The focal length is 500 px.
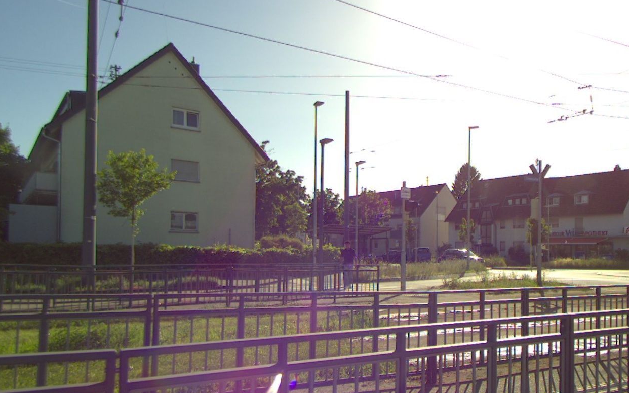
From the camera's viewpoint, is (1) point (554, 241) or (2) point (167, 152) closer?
(2) point (167, 152)

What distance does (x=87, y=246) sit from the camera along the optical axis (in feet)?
59.4

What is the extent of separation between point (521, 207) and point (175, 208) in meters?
48.1

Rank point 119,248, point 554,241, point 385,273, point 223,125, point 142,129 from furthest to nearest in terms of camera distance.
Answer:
point 554,241 → point 223,125 → point 142,129 → point 385,273 → point 119,248

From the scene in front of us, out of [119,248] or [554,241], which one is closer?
[119,248]

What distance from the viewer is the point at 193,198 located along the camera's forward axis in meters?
28.8

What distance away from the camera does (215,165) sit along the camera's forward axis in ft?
97.0

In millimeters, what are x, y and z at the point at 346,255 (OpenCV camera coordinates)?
(1232, 2155, 18778)

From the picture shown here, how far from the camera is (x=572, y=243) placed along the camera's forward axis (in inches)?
2192

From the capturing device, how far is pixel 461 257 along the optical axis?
33829 millimetres

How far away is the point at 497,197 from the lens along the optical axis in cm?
6723

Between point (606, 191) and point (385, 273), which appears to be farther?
point (606, 191)

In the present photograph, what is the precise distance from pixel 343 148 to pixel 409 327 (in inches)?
911

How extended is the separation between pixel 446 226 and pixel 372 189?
1249 centimetres

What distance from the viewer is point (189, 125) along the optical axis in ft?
95.5

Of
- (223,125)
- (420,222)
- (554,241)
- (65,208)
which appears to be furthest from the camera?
(420,222)

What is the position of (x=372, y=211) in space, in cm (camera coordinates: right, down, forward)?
(879, 222, 7408)

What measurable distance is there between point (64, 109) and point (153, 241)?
741 centimetres

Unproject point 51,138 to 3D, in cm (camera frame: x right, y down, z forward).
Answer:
(-1494, -308, 3038)

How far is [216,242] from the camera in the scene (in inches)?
1151

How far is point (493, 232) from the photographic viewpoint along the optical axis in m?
65.2

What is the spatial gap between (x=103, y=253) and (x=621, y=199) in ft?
171

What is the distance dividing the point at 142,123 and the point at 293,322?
2169cm
